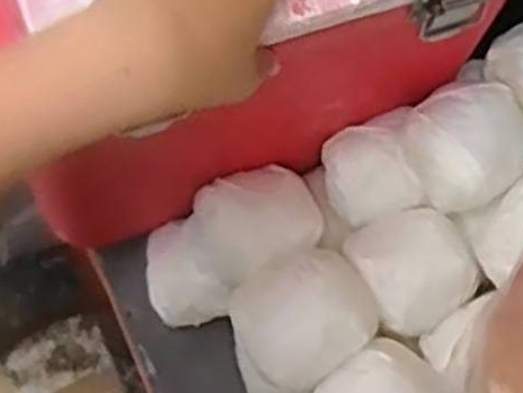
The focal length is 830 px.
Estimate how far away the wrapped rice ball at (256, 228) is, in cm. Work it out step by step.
Edge pixels: (201, 249), (309, 189)
Physical size ≈ 8.1 cm
Size in the image = √((309 − 201)² + (249 − 189)²) = 124 px
Depth = focal length × physical size ÷ size in the image = 830 × 8.1 ÷ 124 = 54.2 cm
